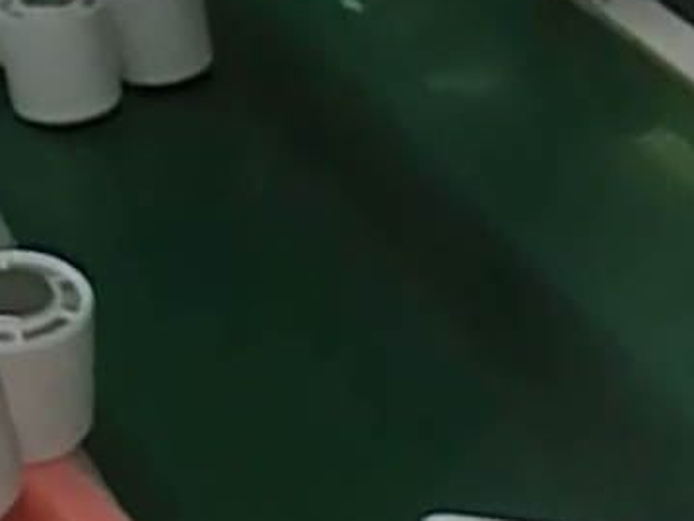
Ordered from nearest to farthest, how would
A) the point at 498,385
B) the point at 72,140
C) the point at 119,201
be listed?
1. the point at 72,140
2. the point at 119,201
3. the point at 498,385

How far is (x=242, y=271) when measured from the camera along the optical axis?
111.5 centimetres

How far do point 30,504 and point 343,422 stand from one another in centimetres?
67.7

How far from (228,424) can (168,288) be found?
0.713 ft

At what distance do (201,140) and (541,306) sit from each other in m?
0.342

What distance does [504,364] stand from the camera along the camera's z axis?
46.45 inches

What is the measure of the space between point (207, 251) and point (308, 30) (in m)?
0.175

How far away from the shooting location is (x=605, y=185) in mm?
1097

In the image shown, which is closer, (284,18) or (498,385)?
(284,18)

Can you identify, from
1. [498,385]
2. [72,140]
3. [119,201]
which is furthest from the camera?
[498,385]

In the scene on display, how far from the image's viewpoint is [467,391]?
119.1 cm

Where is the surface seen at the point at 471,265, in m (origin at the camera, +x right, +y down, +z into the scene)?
(0.092, 0.004, 1.125)

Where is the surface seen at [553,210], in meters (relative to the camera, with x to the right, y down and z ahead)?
(0.156, -0.038, 1.147)

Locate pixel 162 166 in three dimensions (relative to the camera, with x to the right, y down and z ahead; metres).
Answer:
(-0.108, -0.055, 0.906)

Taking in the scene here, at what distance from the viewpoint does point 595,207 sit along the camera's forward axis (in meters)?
1.105

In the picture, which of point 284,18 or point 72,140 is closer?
point 72,140

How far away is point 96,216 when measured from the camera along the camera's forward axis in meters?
0.925

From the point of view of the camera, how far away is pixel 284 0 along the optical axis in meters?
0.944

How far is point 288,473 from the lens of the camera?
1.249 m

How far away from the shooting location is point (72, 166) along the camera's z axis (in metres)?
0.856

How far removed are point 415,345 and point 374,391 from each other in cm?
8.9

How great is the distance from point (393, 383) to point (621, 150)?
306mm
